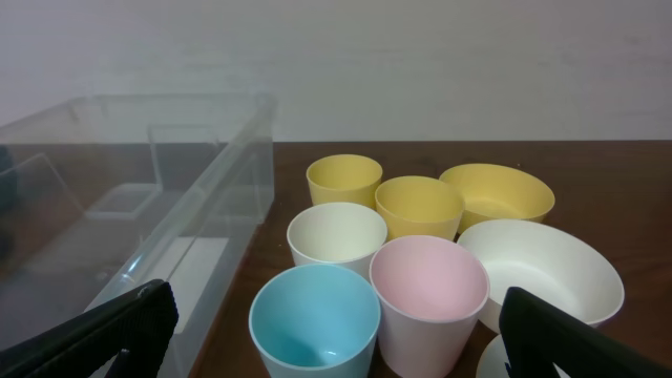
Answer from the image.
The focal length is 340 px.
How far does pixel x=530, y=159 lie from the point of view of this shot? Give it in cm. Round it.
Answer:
53 centimeters
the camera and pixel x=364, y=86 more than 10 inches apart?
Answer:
yes
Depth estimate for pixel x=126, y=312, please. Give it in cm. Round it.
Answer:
7 centimeters
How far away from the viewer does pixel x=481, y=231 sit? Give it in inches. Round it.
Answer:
13 inches
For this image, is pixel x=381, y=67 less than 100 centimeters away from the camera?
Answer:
yes
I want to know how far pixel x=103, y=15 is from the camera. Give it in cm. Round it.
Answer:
54 centimeters
